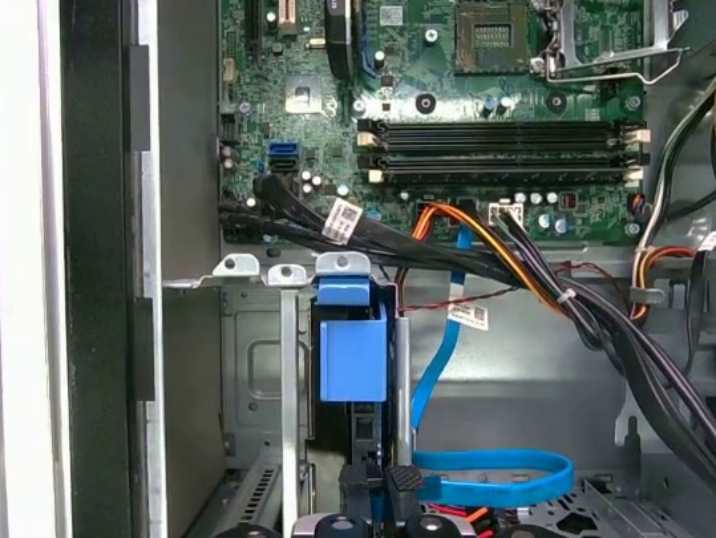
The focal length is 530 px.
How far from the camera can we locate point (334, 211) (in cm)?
23.7

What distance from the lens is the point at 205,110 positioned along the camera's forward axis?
282 mm

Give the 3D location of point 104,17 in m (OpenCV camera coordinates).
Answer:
(-0.075, -0.074, 0.154)

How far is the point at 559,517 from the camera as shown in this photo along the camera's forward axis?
11.18 inches

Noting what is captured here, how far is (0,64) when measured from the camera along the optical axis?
333 mm

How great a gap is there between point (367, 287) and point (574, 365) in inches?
8.44

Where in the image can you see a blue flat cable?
(482, 493)

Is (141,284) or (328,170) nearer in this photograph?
(141,284)

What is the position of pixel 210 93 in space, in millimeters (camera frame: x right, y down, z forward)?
(-82, -97, 292)

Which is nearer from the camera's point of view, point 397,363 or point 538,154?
point 397,363

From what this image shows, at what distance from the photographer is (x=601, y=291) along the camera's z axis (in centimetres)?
31.7

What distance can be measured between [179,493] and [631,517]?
23.8cm

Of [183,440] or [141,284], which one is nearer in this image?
[141,284]

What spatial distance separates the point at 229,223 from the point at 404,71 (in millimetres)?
135

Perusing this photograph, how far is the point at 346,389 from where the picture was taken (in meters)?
0.169

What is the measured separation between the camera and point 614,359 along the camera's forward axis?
0.241 metres

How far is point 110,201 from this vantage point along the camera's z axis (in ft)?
0.504

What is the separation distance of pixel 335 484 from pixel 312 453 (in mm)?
13
